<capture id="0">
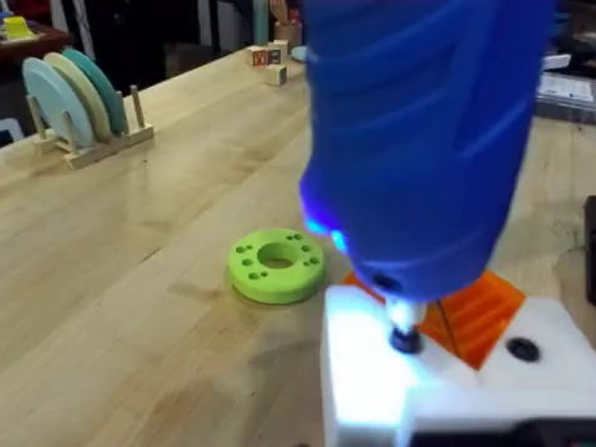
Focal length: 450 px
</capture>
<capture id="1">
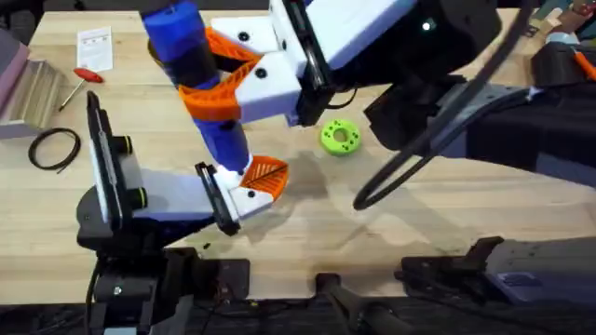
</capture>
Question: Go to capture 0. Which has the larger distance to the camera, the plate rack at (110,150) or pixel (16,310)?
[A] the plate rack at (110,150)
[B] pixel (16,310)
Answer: [A] the plate rack at (110,150)

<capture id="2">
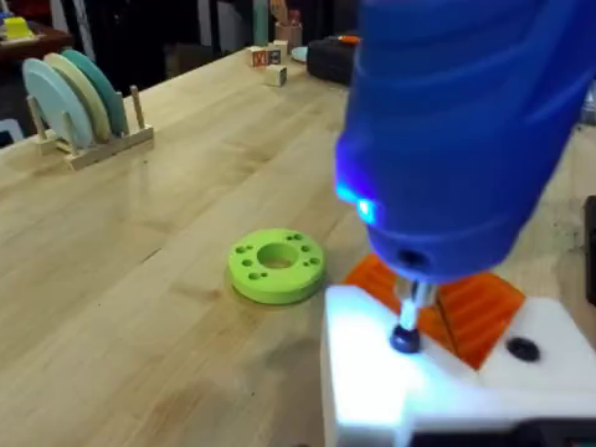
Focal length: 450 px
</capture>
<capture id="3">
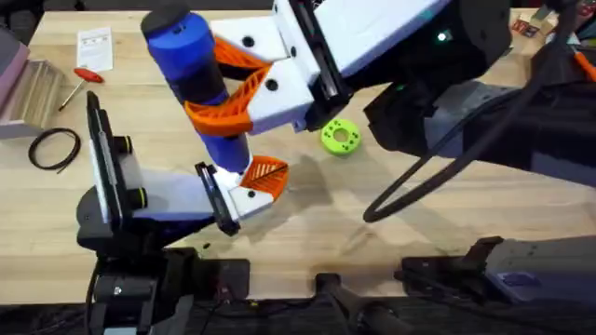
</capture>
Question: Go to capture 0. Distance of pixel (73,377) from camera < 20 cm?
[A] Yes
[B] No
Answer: [B] No

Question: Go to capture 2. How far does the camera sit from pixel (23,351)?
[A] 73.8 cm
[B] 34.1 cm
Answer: [B] 34.1 cm

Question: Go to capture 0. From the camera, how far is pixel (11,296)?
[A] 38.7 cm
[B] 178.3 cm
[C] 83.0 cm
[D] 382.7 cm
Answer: [A] 38.7 cm

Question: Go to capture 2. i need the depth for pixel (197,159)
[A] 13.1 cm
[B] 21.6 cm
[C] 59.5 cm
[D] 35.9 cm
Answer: [C] 59.5 cm

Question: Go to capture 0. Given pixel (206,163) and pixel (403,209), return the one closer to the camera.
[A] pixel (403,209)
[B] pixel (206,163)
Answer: [A] pixel (403,209)

